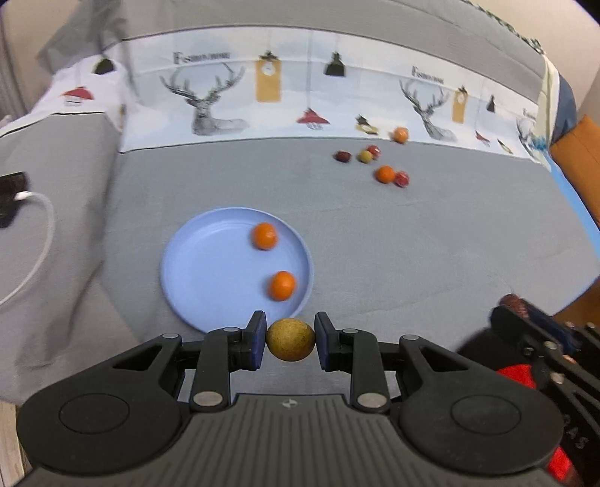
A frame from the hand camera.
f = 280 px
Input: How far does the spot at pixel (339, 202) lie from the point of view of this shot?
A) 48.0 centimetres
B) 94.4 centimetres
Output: A
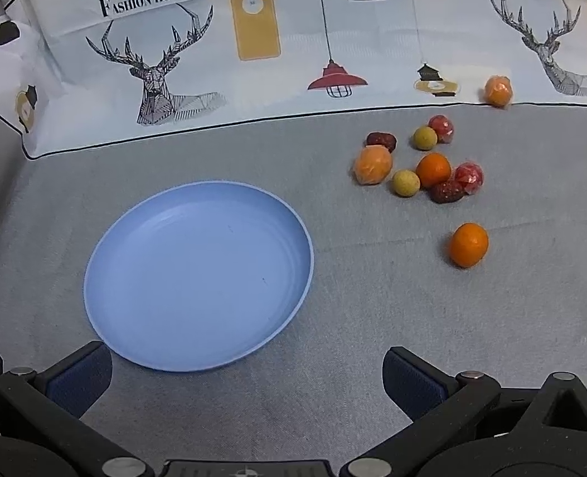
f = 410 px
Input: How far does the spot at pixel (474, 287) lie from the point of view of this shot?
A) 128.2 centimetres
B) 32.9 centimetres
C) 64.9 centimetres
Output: B
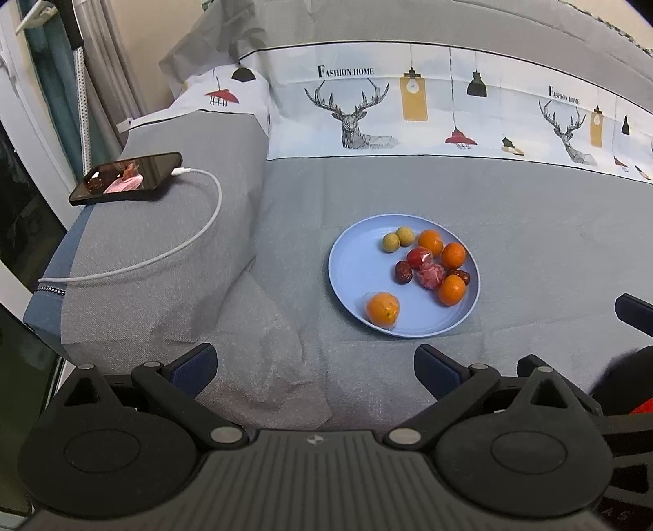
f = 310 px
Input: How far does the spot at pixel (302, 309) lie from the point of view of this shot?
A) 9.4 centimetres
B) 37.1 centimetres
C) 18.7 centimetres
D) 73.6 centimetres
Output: B
